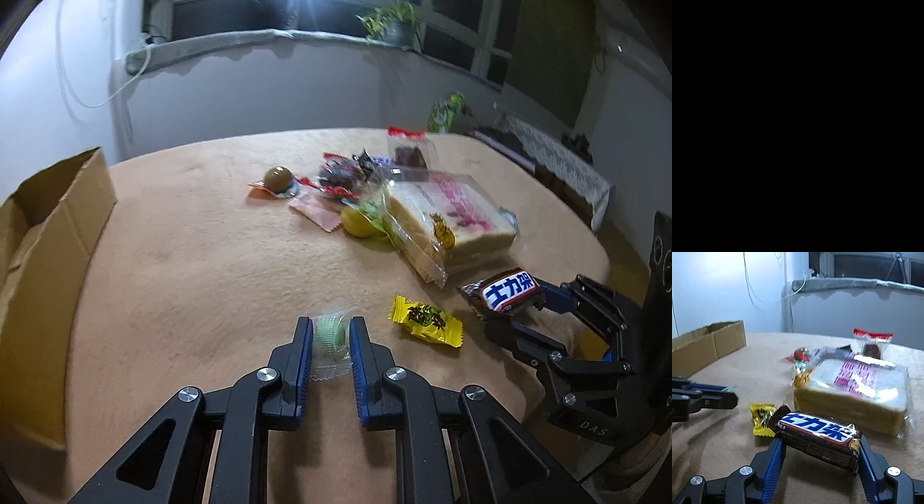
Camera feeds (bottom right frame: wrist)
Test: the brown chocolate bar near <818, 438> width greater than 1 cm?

Yes

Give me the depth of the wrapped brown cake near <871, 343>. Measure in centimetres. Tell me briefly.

About 21.7 cm.

